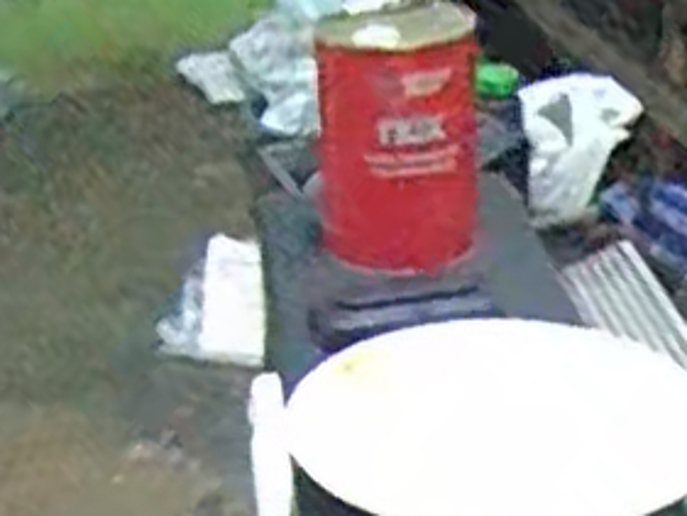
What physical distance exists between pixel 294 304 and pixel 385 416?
184 mm

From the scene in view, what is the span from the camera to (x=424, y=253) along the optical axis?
0.972 metres

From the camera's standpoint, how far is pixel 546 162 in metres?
1.656

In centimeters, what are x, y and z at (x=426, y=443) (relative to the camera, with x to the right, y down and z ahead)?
(4.4, 9.9, 83.5)

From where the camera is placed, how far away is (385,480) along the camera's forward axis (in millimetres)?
833

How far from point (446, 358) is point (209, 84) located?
1.401 metres

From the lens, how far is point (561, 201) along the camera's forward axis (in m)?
1.674

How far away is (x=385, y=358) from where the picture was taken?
81.8 centimetres

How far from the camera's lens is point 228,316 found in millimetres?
1738

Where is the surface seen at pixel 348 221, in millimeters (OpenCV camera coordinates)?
(3, -22, 943)

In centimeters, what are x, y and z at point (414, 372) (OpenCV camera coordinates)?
(3.7, 6.0, 82.6)

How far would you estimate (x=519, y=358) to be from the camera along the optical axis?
84.0cm

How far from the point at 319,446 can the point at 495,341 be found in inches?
4.26

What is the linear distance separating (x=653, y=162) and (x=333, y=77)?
33.26 inches

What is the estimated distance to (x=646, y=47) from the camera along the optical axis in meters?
1.735

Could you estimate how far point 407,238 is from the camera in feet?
3.146
